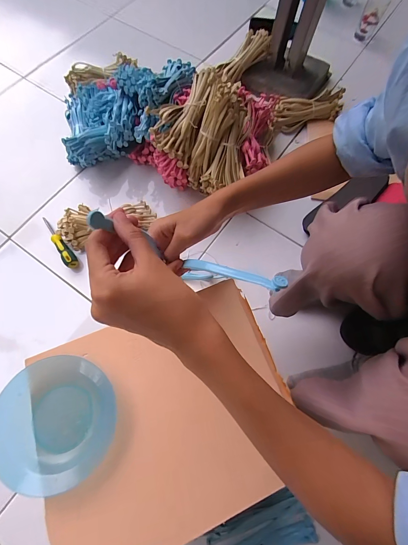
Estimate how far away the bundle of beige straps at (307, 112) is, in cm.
76.8
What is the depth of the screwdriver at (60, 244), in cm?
64.3
